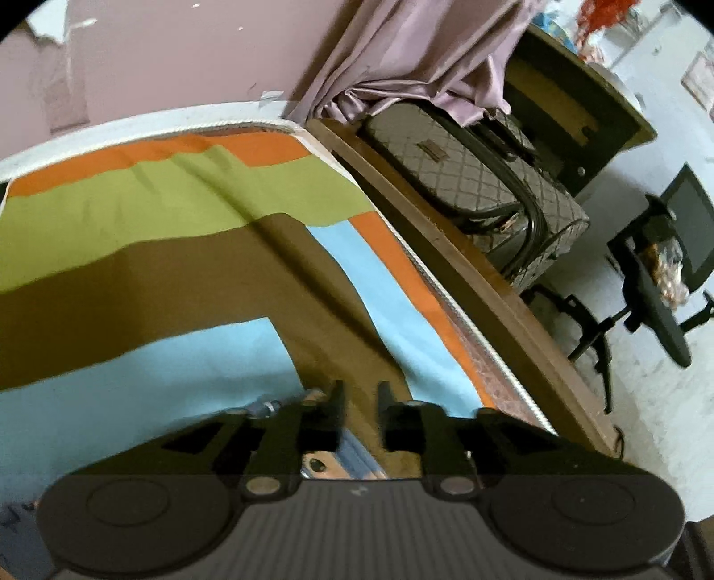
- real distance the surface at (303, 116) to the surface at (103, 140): 11 in
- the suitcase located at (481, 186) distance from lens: 14 in
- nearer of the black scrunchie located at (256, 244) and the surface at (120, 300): black scrunchie not found
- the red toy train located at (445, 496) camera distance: not in the image
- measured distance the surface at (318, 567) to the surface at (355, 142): 16 in
